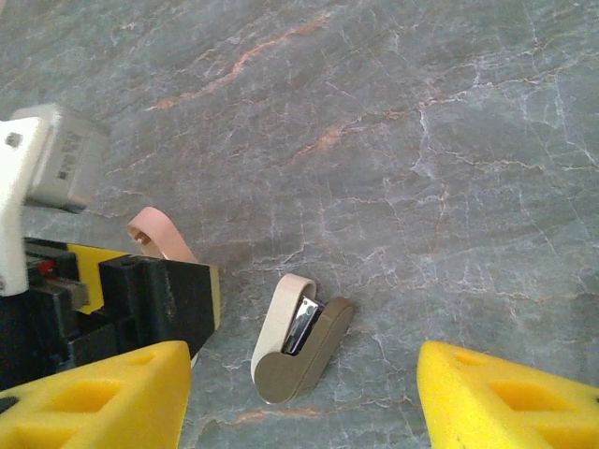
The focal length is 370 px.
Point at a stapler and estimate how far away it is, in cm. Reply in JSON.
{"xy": [302, 331], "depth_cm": 19.6}
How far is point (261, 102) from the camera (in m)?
0.278
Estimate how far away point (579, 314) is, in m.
0.167
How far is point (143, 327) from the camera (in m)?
0.158
